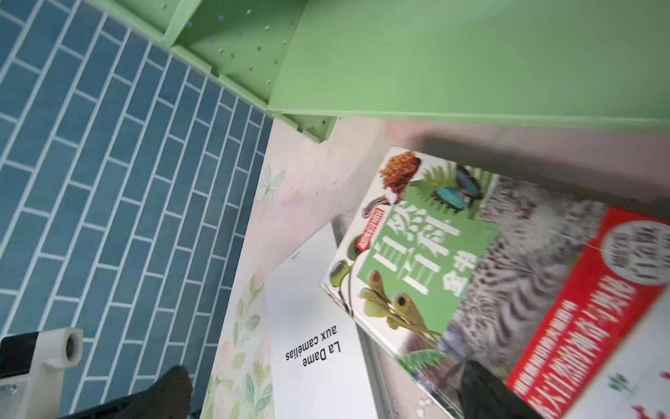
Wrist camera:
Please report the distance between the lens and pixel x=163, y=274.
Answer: 22.7 in
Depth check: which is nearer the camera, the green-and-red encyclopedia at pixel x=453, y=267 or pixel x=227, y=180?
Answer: the green-and-red encyclopedia at pixel x=453, y=267
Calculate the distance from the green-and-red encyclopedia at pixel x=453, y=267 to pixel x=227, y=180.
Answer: 23.4 in
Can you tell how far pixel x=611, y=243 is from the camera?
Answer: 7.4 in
